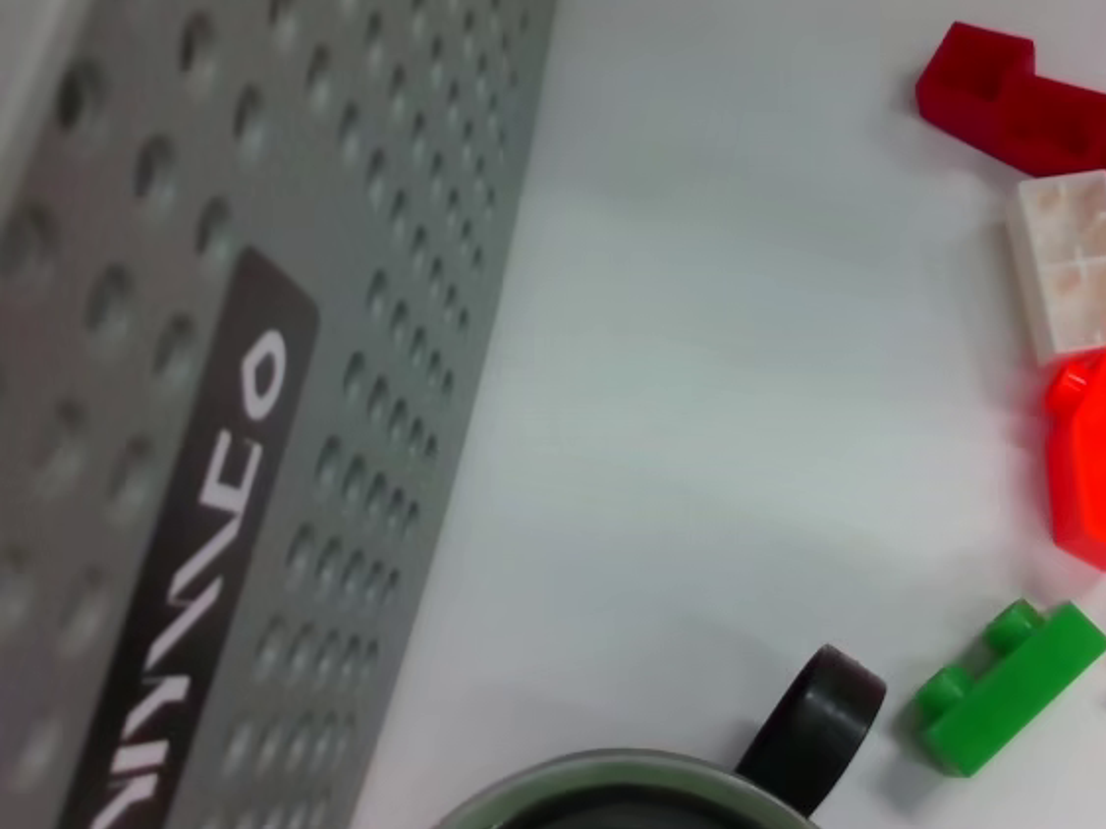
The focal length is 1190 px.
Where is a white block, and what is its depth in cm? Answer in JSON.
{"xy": [1063, 219], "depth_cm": 20.9}
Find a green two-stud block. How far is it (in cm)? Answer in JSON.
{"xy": [971, 716], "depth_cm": 18.8}
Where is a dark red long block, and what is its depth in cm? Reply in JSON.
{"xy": [979, 91], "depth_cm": 21.7}
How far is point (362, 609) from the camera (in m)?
0.160
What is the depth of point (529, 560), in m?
0.207
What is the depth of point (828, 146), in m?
0.225
